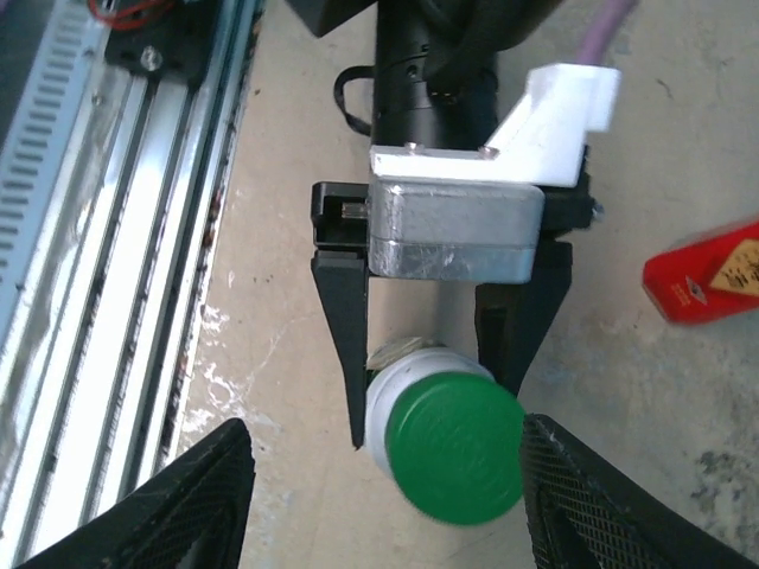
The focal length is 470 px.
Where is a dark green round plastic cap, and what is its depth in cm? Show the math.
Location: (454, 426)
Edges: (451, 523), (456, 372)
Apparent span = sqrt((456 - 451)^2 + (523 - 372)^2) = 151 px
Real span: about 3.8 cm
Depth = focal length * real span / apparent span = 470 * 3.8 / 151 = 11.8 cm
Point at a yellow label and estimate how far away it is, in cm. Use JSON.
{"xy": [739, 273], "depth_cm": 29.7}
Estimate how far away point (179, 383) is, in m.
0.306
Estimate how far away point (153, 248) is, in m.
0.322
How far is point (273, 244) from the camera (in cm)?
33.6
